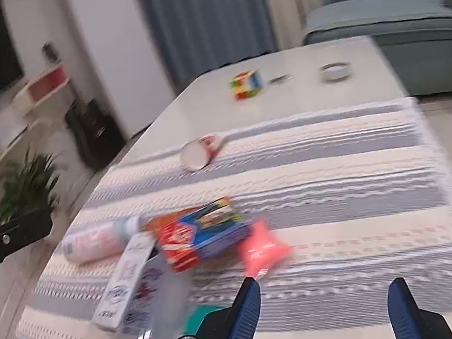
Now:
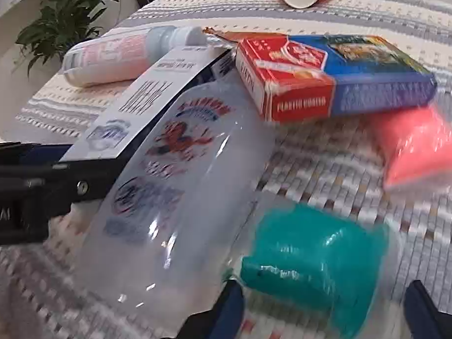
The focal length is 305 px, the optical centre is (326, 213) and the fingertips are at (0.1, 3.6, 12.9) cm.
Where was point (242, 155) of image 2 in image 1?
[176, 288]
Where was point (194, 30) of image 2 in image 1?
[139, 218]
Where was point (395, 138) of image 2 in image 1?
[246, 255]
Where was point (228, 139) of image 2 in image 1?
[168, 285]
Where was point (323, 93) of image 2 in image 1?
[195, 254]
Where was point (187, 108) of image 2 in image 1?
[149, 275]
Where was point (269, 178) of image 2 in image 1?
[197, 294]
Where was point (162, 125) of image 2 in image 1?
[138, 284]
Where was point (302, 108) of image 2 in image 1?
[187, 263]
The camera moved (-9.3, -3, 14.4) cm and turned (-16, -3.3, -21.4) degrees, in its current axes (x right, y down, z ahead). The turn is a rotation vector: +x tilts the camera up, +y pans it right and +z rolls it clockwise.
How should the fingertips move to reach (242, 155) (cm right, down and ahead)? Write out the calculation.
Same point in image 1: (176, 288)
Lens distortion: too large to triangulate
Estimated depth ≈ 12.1 cm
Right of the camera ≈ -3.5 cm
Down from the camera ≈ -2.4 cm
From the fingertips = (right, down, depth) - fingertips = (-3.5, -2.4, 12.1) - (0.1, 3.6, 12.9) = (-3.6, -6.0, -0.8) cm
Would closing now pinch that exact spot? no
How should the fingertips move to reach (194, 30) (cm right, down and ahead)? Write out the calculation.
Same point in image 1: (139, 218)
Lens distortion: too large to triangulate
Estimated depth ≈ 19.2 cm
Right of the camera ≈ -10.4 cm
Down from the camera ≈ -14.4 cm
From the fingertips = (right, down, depth) - fingertips = (-10.4, -14.4, 19.2) - (0.1, 3.6, 12.9) = (-10.5, -18.0, 6.3) cm
Would closing now pinch that exact spot? no
